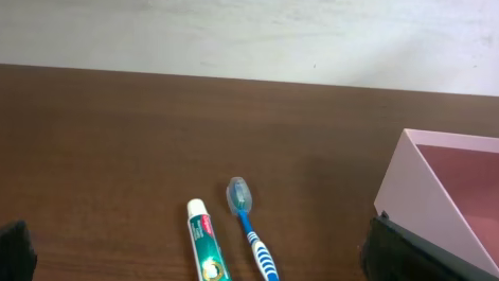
The toothbrush at [238, 196] is on the left or the right of the end effector? Answer: right
What's the sideways correction so the jaws line up with the white cap at [196, 209], in centimeters? Leave out the unit. Count right as positive. Answer: -0.4
How far forward along the tool axis does the white cap at [196, 209] sit relative to the gripper's fingertips, in centimeters? Leave out the unit. Answer: 17.1
Depth reading at the toothbrush at [238, 196], in centimeters? Leave out the unit. Answer: 32.9
